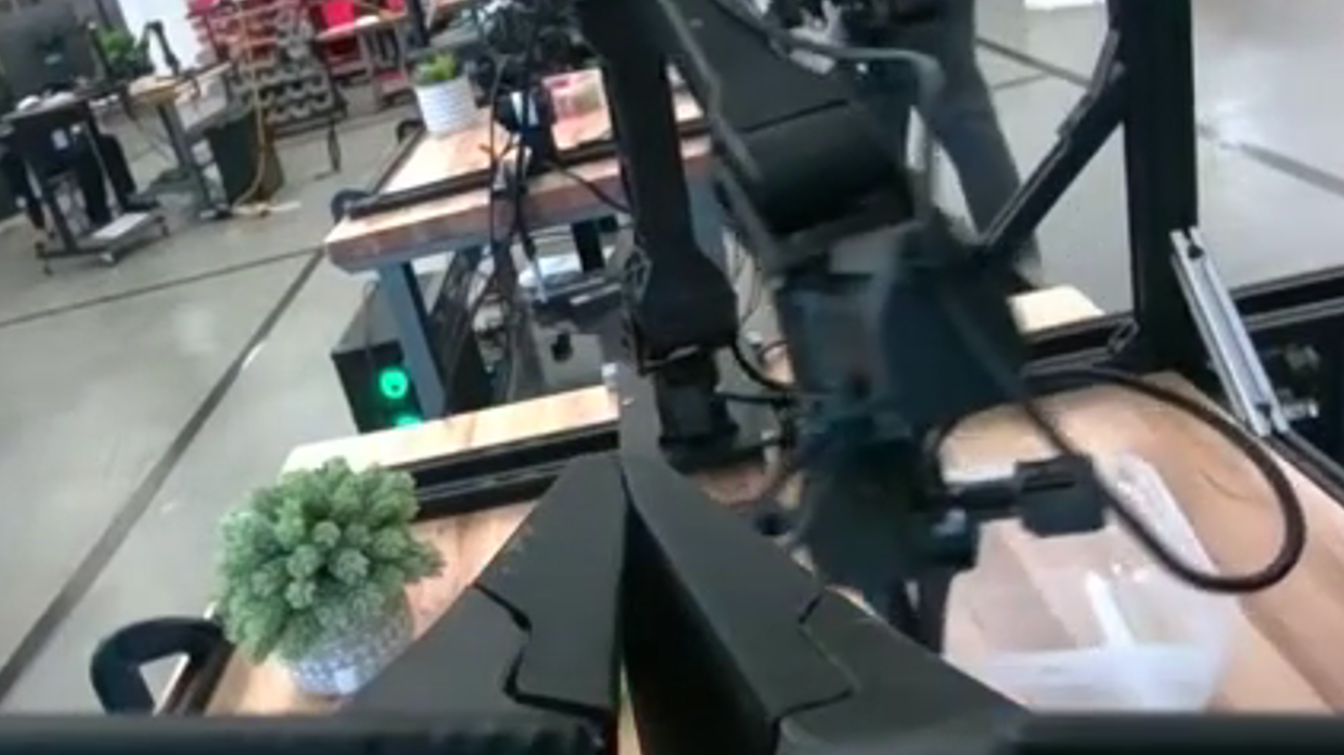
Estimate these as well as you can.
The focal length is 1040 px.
the plant at x=323, y=549 width across: 0.13 m
